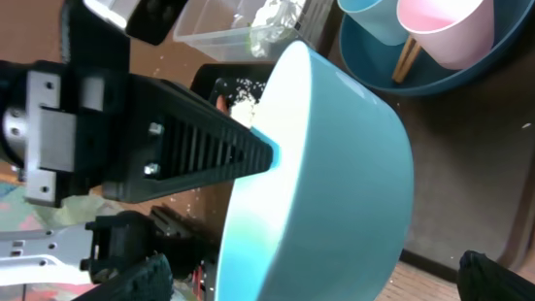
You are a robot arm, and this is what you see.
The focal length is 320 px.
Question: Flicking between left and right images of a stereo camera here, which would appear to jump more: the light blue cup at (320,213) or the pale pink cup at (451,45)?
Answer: the light blue cup

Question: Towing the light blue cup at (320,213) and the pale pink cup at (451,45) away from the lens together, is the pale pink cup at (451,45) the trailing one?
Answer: no

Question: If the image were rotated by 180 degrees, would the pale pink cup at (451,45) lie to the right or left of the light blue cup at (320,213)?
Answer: left

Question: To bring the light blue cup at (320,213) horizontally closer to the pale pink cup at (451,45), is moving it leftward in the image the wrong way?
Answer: yes

